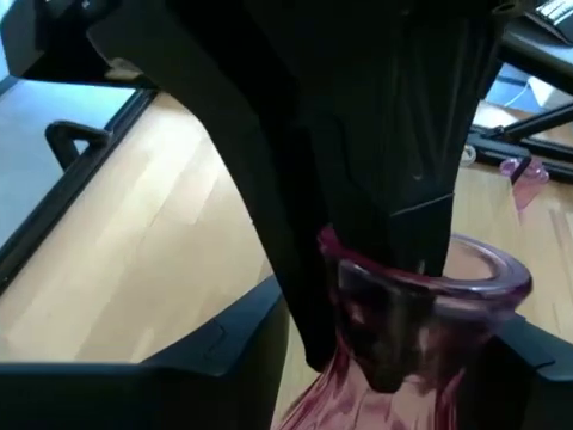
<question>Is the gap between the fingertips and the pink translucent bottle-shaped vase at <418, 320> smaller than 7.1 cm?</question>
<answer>yes</answer>
